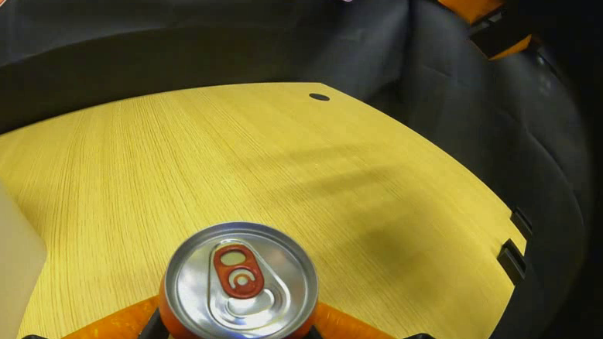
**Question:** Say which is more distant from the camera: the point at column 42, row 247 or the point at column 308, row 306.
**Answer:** The point at column 42, row 247, I'd say.

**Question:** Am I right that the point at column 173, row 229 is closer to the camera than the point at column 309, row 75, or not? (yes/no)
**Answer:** yes

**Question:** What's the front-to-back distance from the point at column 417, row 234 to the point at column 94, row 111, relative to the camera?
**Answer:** Something like 10.3cm.

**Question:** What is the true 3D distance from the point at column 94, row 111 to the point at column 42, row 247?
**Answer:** I get 37.7cm.

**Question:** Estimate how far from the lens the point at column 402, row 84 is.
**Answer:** About 82.2cm from the camera.

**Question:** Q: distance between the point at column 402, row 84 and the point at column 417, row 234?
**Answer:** Roughly 75.6cm in a straight line.

